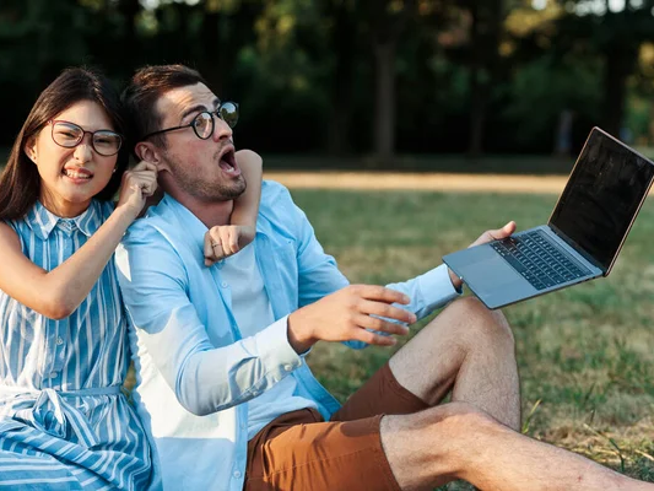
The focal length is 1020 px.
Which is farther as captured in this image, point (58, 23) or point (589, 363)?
point (58, 23)

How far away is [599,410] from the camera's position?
15.9 feet

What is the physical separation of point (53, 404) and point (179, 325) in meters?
0.49

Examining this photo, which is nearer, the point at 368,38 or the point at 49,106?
the point at 49,106

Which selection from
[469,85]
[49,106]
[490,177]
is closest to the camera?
[49,106]

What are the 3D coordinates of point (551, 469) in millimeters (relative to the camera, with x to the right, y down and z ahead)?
(570, 569, 2599)

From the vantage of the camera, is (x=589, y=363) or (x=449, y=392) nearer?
(x=449, y=392)

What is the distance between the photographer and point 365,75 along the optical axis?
1499 inches

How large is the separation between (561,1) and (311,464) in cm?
3212

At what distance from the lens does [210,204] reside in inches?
136

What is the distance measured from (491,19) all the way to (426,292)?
101ft

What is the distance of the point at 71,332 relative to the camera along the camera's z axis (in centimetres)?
306

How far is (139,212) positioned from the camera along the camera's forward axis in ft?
10.3

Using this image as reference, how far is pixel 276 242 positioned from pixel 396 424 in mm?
946

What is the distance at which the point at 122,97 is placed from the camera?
3407mm

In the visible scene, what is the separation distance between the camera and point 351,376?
5625 millimetres

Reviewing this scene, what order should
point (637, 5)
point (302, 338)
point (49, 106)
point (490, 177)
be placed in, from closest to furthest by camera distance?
1. point (302, 338)
2. point (49, 106)
3. point (490, 177)
4. point (637, 5)

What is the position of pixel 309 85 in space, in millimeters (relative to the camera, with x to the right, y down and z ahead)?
(-662, -6166, 39374)

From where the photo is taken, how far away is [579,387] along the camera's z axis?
5.22m

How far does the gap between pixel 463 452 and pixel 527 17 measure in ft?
144

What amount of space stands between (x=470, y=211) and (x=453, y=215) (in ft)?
1.98

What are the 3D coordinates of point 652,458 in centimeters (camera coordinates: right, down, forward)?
(129, 84, 405)

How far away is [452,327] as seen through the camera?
10.8 feet
